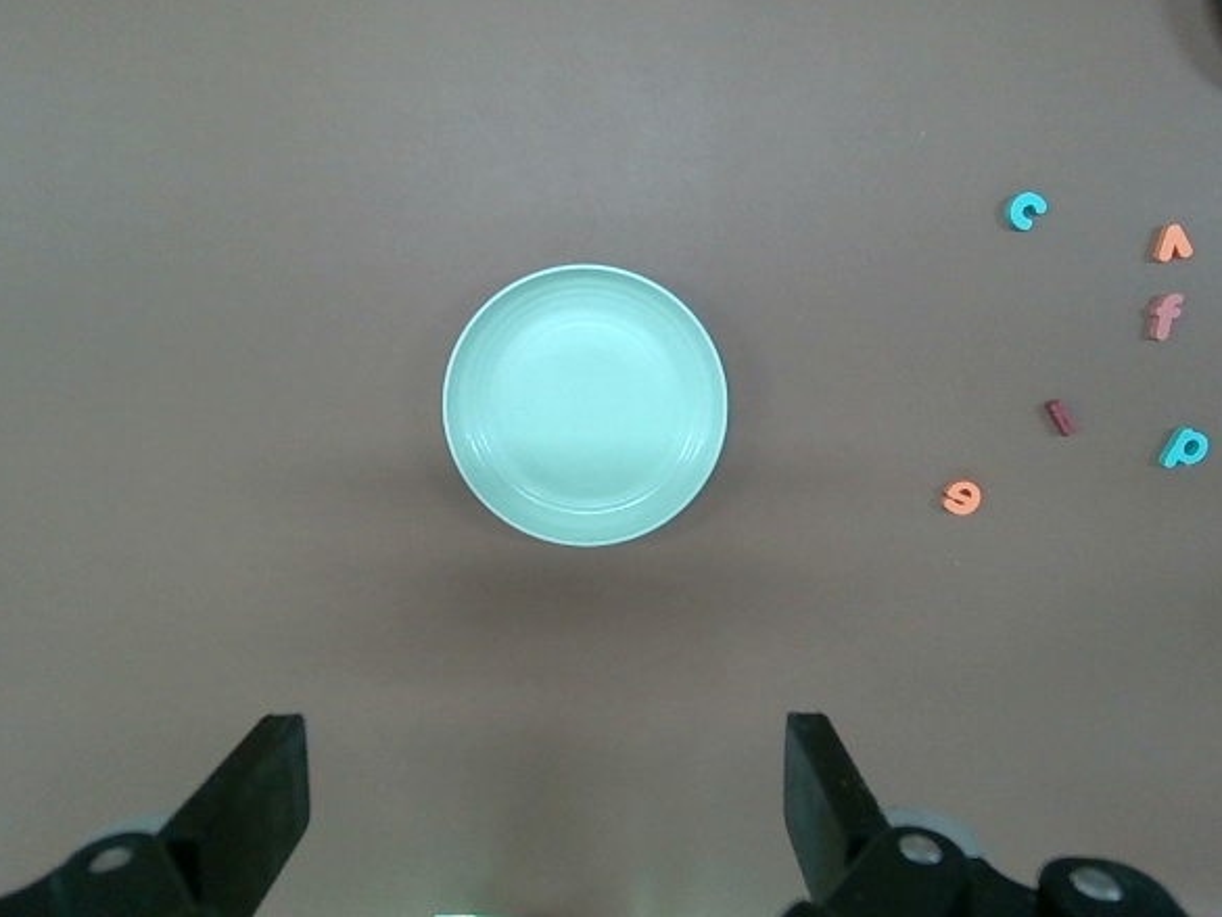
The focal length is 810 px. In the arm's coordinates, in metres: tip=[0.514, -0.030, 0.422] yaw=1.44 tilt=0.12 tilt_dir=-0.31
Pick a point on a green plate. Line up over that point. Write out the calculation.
Green plate: at (585, 389)
Spot straight below the gripper: (598, 388)
Gap right in the image ≈ -0.008 m
Gap up in the image ≈ -0.001 m
Image right, in the arm's axes = (cos(yaw), sin(yaw)) = (cos(1.44), sin(1.44)) = (0.130, 0.991)
Image up, in the arm's axes = (-sin(yaw), cos(yaw)) = (-0.991, 0.130)
Move = gap right × image right + gap up × image up = -0.008 × (0.130, 0.991) + (-0.001) × (-0.991, 0.130) = (0.000, -0.008) m
Target = tip + move = (0.514, -0.030) + (0.000, -0.008) = (0.514, -0.038) m
Distance to move = √(0.000² + (-0.008)²) = 0.008 m
Lined up to begin with (within 0.02 m)? 0.008 < 0.02, so yes
